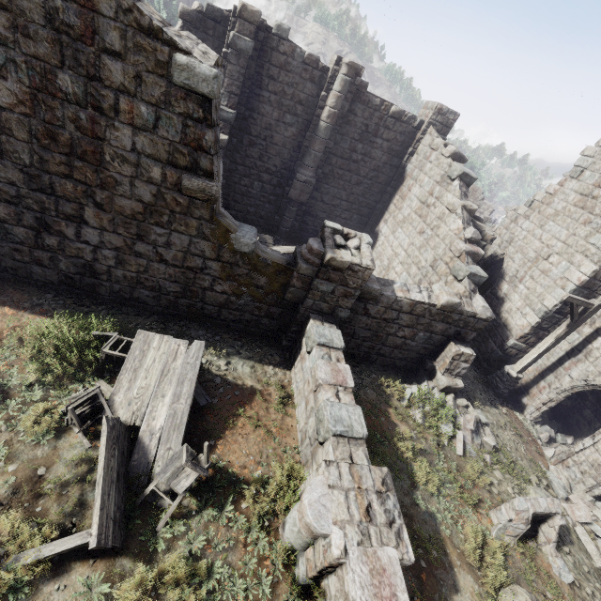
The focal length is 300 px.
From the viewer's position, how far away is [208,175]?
621 cm

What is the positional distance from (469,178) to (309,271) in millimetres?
8198

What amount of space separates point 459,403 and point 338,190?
37.8 feet

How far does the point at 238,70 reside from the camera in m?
11.8

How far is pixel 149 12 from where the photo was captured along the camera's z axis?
4.89 metres

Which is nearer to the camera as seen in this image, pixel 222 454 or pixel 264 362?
pixel 222 454

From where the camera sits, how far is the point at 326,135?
13820mm

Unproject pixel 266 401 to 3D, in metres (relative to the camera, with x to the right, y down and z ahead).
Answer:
(-0.83, 2.43, 7.24)

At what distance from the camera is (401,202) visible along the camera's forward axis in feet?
48.1

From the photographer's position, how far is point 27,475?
452cm

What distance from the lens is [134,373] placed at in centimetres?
594

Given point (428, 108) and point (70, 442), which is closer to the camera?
point (70, 442)

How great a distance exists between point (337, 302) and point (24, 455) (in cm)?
675

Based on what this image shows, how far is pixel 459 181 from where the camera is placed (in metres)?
11.3

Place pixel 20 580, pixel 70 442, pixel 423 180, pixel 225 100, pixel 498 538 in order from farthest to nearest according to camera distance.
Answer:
1. pixel 423 180
2. pixel 225 100
3. pixel 498 538
4. pixel 70 442
5. pixel 20 580

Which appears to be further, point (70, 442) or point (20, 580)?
point (70, 442)

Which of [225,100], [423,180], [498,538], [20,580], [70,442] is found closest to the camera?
[20,580]

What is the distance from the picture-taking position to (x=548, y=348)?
10.9 metres

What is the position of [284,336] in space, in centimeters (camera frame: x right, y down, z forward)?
(-49, 109, 904)

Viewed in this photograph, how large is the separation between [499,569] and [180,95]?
35.7 feet

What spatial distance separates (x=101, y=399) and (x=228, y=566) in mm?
3457

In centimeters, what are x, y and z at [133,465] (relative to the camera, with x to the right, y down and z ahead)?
(-280, 277, 505)

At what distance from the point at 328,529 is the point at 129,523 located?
2.96 metres
